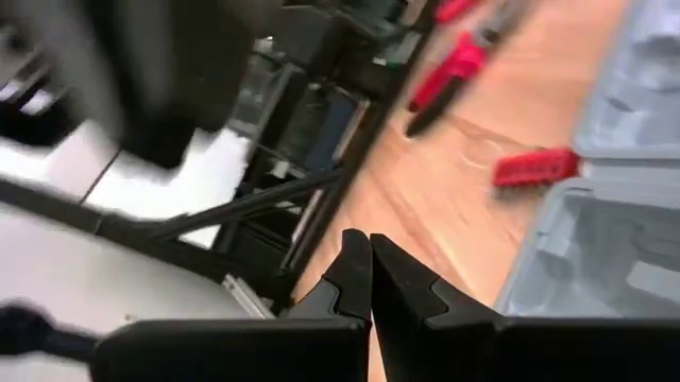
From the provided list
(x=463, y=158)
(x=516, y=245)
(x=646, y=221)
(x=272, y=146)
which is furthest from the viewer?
(x=272, y=146)

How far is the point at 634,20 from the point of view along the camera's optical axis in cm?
16.9

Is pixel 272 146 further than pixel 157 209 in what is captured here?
No

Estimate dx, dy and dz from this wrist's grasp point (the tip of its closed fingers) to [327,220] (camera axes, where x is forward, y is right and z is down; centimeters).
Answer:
(40.3, -2.8, 2.2)

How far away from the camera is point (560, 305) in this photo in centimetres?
14.8

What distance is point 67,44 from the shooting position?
7.1cm

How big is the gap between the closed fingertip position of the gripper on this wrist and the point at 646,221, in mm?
106

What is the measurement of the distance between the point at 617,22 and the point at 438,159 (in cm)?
14.7

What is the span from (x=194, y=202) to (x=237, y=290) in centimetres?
209.0

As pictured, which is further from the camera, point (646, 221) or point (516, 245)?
point (516, 245)

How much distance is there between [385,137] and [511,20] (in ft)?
0.677

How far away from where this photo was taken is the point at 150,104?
0.062 meters

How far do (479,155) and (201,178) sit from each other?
2.474 meters

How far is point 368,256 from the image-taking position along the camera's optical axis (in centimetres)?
8.7

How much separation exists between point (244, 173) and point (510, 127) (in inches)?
97.53

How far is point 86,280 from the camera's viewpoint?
2241mm

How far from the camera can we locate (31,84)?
128 mm

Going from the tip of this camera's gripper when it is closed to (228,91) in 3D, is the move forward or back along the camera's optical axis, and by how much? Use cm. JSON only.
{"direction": "back", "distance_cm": 4.0}

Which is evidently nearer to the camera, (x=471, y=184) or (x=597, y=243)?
(x=597, y=243)

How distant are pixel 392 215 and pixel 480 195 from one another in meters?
0.118

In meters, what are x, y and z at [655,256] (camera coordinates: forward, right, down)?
(0.124, 0.114, 0.023)

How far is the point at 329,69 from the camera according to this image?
0.448m

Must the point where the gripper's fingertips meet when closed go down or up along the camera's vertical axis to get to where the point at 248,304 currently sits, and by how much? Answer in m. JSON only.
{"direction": "down", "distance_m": 0.145}

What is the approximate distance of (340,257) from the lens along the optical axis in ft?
0.282

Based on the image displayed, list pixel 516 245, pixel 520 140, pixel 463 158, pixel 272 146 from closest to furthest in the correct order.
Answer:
pixel 516 245 < pixel 520 140 < pixel 463 158 < pixel 272 146

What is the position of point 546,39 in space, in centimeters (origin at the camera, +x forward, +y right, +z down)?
(23.4, 14.1, -10.4)

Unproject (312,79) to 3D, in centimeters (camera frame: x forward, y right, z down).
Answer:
(44.9, -3.5, -14.7)
